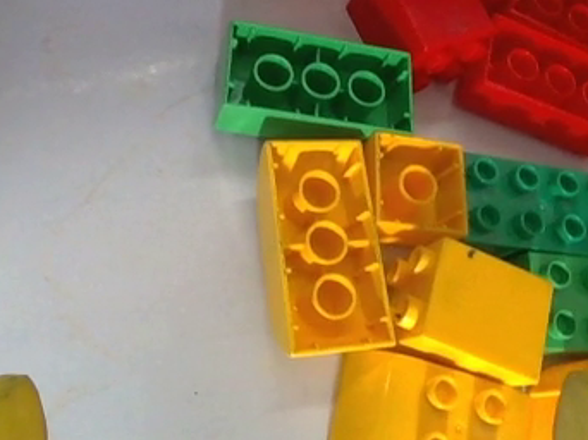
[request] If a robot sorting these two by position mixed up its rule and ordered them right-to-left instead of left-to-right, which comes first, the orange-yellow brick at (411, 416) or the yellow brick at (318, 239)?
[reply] the orange-yellow brick
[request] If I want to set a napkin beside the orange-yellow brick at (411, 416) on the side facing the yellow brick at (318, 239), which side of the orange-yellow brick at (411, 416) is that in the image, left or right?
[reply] left
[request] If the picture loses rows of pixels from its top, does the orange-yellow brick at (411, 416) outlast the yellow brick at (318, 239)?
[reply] yes
